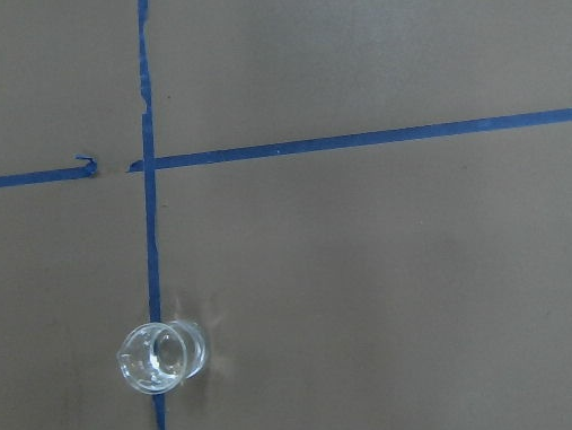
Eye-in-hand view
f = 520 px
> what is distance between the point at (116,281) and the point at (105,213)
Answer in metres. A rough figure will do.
Approximately 0.06 metres.
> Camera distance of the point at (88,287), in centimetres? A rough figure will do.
Approximately 45 centimetres.
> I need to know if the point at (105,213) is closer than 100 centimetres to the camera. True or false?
True.
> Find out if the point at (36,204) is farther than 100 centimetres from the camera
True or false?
False.
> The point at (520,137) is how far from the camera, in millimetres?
Approximately 401 millimetres.
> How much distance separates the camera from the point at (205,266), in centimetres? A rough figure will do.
Approximately 44 centimetres.
